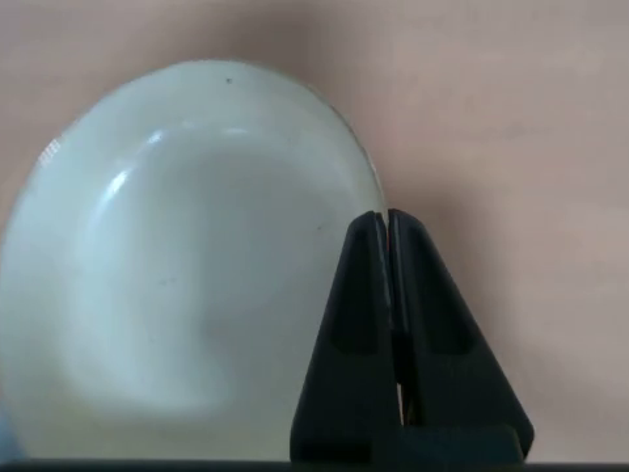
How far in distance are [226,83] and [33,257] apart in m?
0.104

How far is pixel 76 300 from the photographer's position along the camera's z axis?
18.2 centimetres

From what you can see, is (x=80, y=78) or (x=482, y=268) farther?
(x=80, y=78)

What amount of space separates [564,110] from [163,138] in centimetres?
16.4

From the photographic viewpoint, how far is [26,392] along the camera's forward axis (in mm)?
166

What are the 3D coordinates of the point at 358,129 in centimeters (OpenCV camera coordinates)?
(1.9, -4.6, 18.4)

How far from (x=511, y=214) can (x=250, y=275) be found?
10.3cm

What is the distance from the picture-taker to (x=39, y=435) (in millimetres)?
160

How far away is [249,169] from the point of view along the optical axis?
0.172 metres

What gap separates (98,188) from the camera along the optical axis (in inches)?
7.39

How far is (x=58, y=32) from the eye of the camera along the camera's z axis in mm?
243

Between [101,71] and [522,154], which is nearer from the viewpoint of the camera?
[522,154]

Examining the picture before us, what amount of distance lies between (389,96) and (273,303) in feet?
0.332

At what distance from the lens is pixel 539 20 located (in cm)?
18.1

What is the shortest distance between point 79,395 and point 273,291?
0.082m

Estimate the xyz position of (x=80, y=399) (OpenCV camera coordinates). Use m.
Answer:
(-0.087, 0.061, 0.169)

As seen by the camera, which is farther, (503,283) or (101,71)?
(101,71)

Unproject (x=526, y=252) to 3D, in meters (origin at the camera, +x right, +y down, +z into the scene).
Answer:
(0.079, 0.006, 0.152)

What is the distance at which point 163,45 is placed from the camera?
0.737 ft

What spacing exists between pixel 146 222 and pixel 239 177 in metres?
0.044

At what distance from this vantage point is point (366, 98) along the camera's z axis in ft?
0.614
